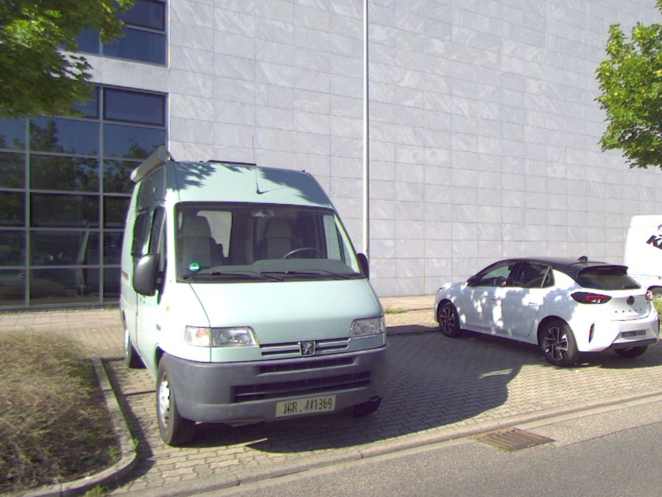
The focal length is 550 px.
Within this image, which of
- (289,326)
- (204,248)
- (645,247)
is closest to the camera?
(289,326)

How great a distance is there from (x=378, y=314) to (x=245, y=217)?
7.22ft

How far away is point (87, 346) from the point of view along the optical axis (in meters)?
7.98

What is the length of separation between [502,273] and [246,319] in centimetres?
539

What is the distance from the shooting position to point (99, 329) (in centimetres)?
1006

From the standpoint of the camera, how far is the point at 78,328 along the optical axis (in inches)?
403

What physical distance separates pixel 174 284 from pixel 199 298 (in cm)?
32

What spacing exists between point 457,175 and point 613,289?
11915 mm

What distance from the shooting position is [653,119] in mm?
10884

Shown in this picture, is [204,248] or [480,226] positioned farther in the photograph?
[480,226]

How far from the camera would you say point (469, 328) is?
33.4ft

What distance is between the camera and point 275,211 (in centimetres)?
633

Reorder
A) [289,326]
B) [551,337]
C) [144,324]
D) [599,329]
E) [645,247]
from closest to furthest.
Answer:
[289,326] → [144,324] → [599,329] → [551,337] → [645,247]

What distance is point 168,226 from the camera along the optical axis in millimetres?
4974

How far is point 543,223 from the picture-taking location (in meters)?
20.6

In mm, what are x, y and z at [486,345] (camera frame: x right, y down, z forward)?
(2484, 1484, 8583)

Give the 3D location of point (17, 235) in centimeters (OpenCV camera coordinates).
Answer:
(-712, -29, 1325)

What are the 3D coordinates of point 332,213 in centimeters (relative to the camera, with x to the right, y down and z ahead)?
(3, -35, 575)

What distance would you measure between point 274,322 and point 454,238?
1519 cm

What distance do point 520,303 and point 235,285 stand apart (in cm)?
506

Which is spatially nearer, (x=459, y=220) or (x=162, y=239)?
(x=162, y=239)

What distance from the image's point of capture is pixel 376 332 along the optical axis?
472cm
